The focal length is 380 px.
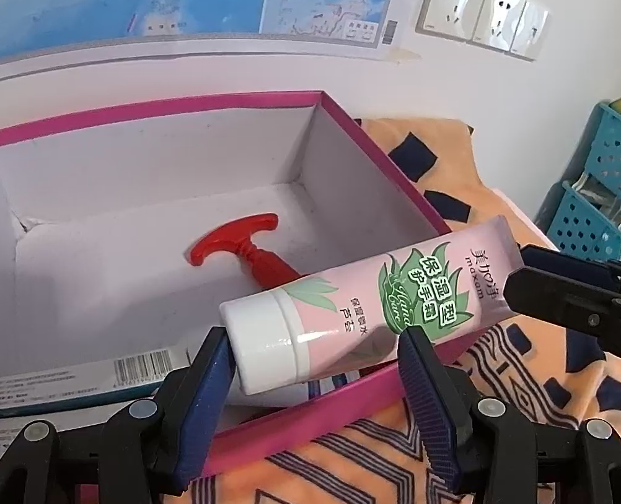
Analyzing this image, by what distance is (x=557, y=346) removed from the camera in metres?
0.307

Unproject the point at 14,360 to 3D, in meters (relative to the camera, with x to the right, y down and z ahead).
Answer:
(-0.206, 0.077, 0.199)

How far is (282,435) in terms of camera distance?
16.6 centimetres

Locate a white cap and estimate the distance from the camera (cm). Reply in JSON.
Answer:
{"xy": [265, 345], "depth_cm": 11.1}

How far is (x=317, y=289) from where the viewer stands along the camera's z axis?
126 mm

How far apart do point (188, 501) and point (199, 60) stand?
33.4 centimetres

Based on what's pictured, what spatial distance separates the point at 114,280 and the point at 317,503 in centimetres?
21.2

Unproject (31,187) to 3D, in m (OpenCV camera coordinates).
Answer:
(-0.228, -0.050, 0.247)

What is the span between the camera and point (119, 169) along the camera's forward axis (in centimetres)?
28.0

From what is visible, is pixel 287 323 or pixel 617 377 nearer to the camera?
pixel 287 323

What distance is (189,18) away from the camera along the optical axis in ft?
0.863

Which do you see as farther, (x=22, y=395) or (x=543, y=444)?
(x=22, y=395)

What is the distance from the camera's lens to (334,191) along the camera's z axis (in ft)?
1.082

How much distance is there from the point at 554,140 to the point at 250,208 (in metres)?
0.635

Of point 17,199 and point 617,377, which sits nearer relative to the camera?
point 17,199

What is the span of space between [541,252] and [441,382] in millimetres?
121

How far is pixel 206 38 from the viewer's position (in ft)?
0.928

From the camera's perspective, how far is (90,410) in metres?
0.151
